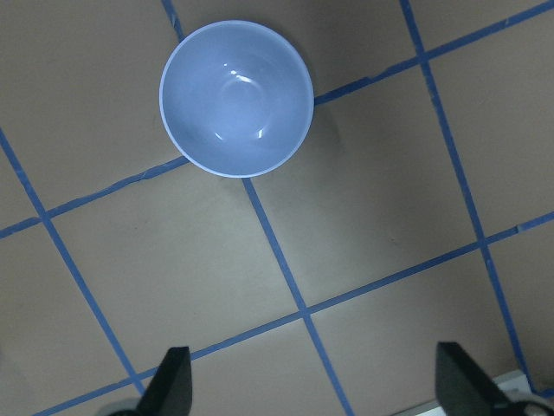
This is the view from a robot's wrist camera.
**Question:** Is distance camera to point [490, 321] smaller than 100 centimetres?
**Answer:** Yes

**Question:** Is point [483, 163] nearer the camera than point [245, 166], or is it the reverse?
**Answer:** Point [245, 166]

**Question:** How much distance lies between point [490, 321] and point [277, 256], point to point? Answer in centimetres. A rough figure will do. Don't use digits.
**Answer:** Twenty-nine centimetres

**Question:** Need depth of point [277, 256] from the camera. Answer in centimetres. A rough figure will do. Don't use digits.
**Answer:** Fifty centimetres

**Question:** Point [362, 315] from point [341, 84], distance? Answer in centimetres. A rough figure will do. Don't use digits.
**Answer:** Twenty-nine centimetres

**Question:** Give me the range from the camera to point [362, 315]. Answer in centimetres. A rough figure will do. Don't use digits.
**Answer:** Fifty-two centimetres

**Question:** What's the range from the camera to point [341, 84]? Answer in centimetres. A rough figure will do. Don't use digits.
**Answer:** Forty-six centimetres

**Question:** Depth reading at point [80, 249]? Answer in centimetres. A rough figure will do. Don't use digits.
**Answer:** Forty-nine centimetres

